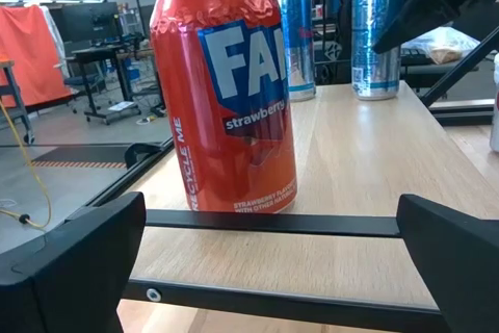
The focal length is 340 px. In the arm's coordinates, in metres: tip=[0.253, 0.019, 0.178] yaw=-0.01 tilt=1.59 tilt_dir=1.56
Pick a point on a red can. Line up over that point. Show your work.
Red can: pixel (222, 94)
Spot straight below the gripper: (284, 319)
Gap right in the picture ~ -0.016 m
Gap up in the picture ~ 0.055 m
Picture right, in the arm's axes = (cos(yaw), sin(yaw)) = (cos(-0.01), sin(-0.01)) = (1.000, -0.010)
Picture up, in the arm's axes = (-sin(yaw), cos(yaw)) = (0.010, 1.000)
Move = gap right * picture right + gap up * picture up = -0.016 * (1.000, -0.010) + 0.055 * (0.010, 1.000) = (-0.015, 0.055) m
New position = tip + move = (0.253, 0.019) + (-0.015, 0.055) = (0.238, 0.074) m
Distance to move = sqrt((-0.015)**2 + 0.055**2) = 0.057 m
Lined up to begin with (within 0.02 m)? 0.057 >= 0.02, so no
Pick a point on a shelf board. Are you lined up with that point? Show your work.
Shelf board: pixel (375, 144)
Spot straight below the gripper: (284, 319)
Gap right in the picture ~ 0.092 m
Gap up in the picture ~ 0.158 m
Picture right, in the arm's axes = (cos(yaw), sin(yaw)) = (cos(-0.01), sin(-0.01)) = (1.000, -0.010)
Picture up, in the arm's axes = (-sin(yaw), cos(yaw)) = (0.010, 1.000)
Move = gap right * picture right + gap up * picture up = 0.092 * (1.000, -0.010) + 0.158 * (0.010, 1.000) = (0.094, 0.157) m
New position = tip + move = (0.253, 0.019) + (0.094, 0.157) = (0.347, 0.176) m
Distance to move = sqrt(0.094**2 + 0.157**2) = 0.183 m
Lined up (within 0.02 m)? 0.183 >= 0.02, so no
